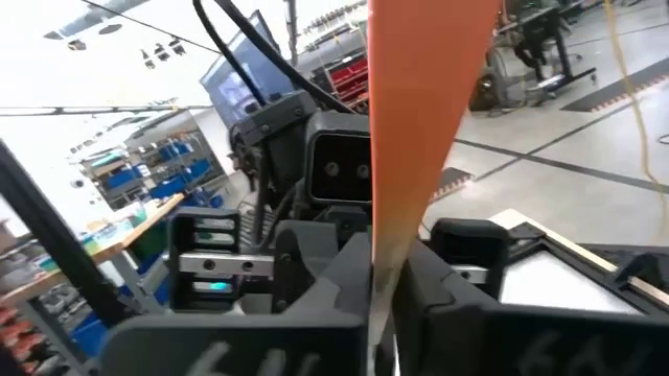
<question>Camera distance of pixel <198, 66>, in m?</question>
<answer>4.329 m</answer>
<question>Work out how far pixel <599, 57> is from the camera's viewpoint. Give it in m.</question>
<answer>4.527 m</answer>
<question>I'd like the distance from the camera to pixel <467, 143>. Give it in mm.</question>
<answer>4027 mm</answer>
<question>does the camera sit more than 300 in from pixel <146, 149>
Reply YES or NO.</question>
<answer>NO</answer>
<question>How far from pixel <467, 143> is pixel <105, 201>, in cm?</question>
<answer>422.3 cm</answer>
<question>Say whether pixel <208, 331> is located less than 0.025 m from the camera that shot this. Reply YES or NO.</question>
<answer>NO</answer>
